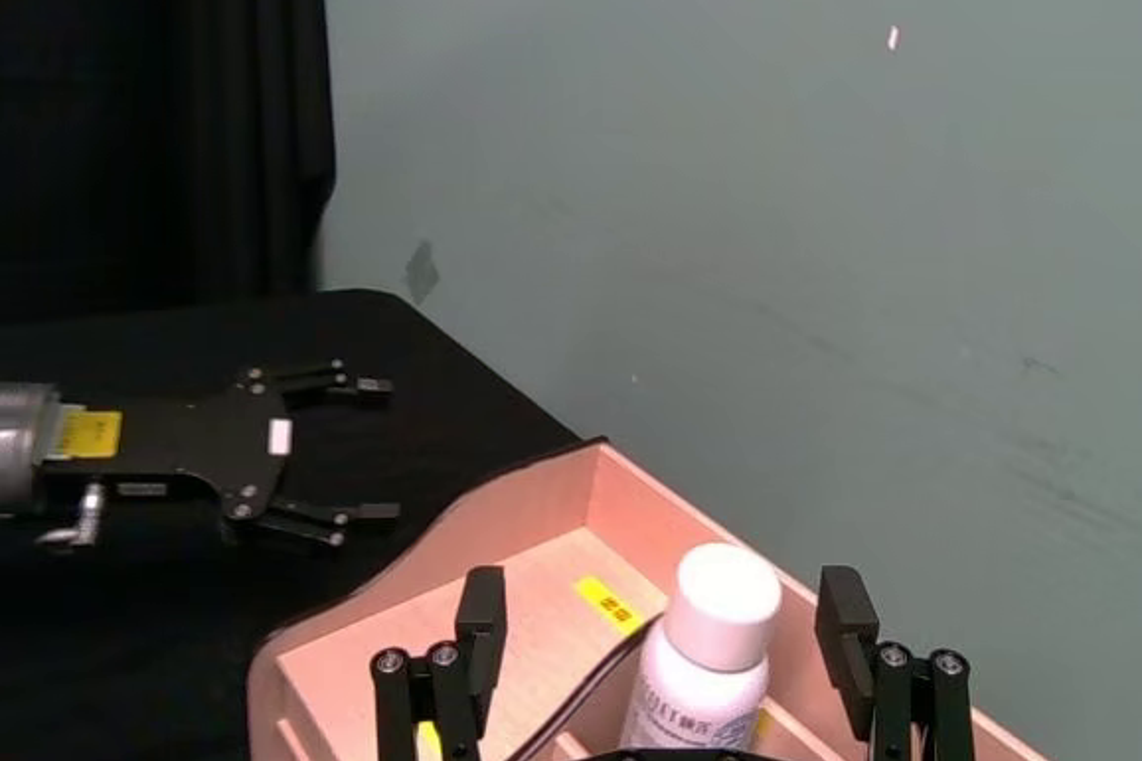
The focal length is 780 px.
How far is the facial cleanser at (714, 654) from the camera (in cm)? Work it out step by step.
Real size ≈ 4.2 cm
Edges: (647, 637), (769, 669)
Apparent size = √((769 − 647)² + (669 − 637)²) = 126 px
Distance = focal length × real size ÷ apparent size = 780 × 4.2 ÷ 126 = 26.0 cm
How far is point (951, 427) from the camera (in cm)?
44.5
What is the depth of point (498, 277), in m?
0.779
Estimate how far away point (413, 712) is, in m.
0.132
